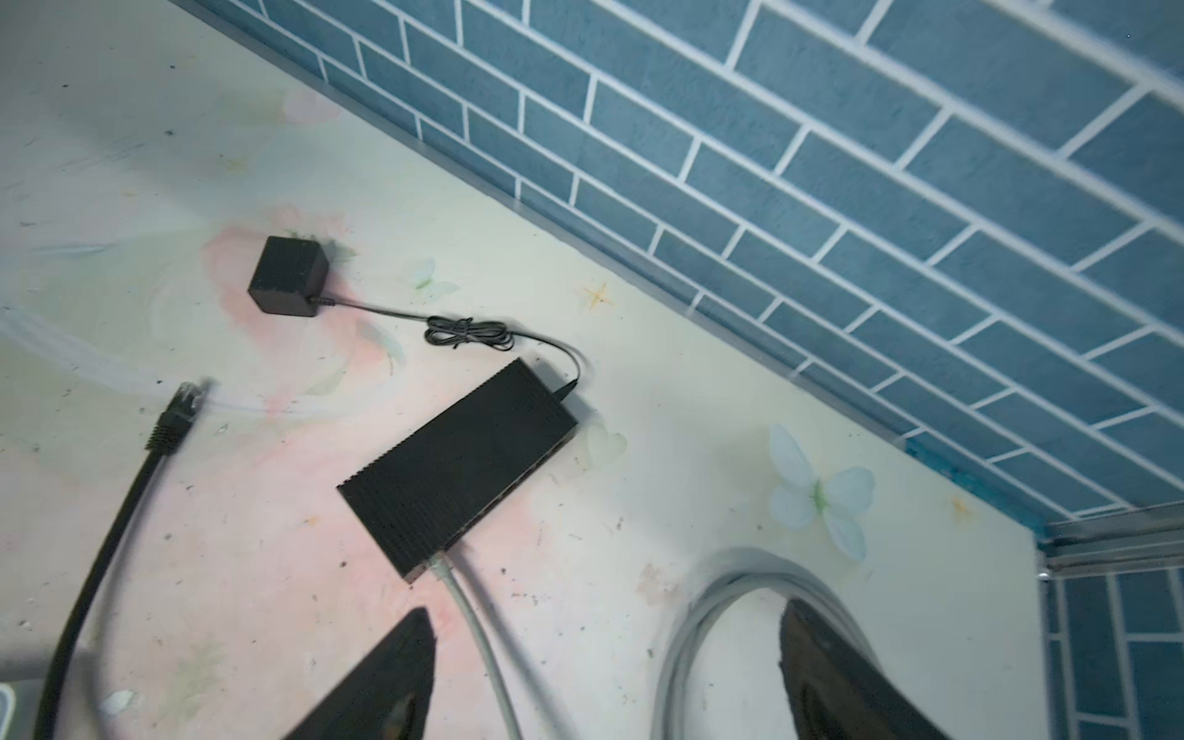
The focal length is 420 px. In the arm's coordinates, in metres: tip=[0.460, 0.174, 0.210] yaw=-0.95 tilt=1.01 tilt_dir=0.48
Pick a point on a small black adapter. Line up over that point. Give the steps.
Small black adapter: pixel (288, 275)
Where the gripper would land: (528, 638)
Gap right in the image ≈ -0.192 m
Gap up in the image ≈ 0.215 m
Image right, in the arm's axes = (cos(yaw), sin(yaw)) = (cos(-0.95), sin(-0.95)) = (0.582, -0.813)
Image up, in the arm's axes = (-sin(yaw), cos(yaw)) = (0.813, 0.582)
Move = gap right × image right + gap up × image up = -0.192 × (0.582, -0.813) + 0.215 × (0.813, 0.582) = (0.063, 0.281) m
New position = tip + move = (0.460, 0.174) + (0.063, 0.281) = (0.523, 0.455) m
Distance to move = √(0.063² + 0.281²) = 0.288 m
Lined up before the move (within 0.02 m)? 0.288 ≥ 0.02, so no
